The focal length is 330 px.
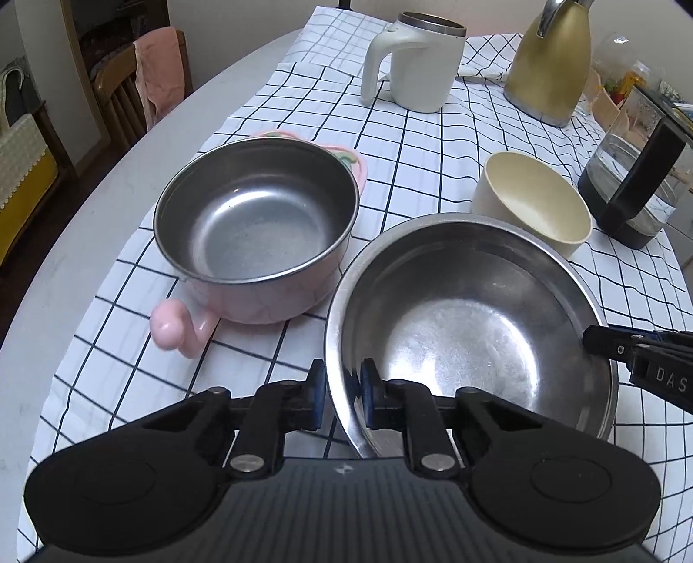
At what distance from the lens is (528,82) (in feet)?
1.360

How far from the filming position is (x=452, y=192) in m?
0.300

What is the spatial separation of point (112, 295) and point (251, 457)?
22.9 centimetres

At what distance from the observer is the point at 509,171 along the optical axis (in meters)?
0.267

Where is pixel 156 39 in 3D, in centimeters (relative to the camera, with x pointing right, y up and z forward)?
(-54.4, 70.3, 61.9)

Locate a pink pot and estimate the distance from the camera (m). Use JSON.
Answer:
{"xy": [256, 230], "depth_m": 0.219}

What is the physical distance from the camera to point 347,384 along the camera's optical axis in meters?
0.142

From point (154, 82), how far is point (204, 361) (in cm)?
93.1

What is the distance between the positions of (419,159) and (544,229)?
14.9 cm

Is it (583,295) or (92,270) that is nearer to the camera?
(583,295)

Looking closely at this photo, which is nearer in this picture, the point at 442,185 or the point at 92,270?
the point at 92,270

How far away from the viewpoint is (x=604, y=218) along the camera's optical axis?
29.3 cm

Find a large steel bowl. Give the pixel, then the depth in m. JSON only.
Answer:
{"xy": [469, 339], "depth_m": 0.204}

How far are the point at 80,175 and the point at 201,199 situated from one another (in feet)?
6.372

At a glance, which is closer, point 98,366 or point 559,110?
point 98,366

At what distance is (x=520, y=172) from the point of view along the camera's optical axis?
267 mm

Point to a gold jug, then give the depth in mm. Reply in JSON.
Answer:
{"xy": [551, 65], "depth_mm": 363}

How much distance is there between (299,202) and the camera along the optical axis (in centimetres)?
22.5

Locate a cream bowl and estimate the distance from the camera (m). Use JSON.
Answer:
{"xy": [538, 204], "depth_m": 0.274}

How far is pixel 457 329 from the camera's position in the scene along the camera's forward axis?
20.6 cm

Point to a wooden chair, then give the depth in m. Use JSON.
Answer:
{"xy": [129, 95], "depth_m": 0.627}

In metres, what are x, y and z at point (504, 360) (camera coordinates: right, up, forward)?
(0.107, -0.053, 0.197)
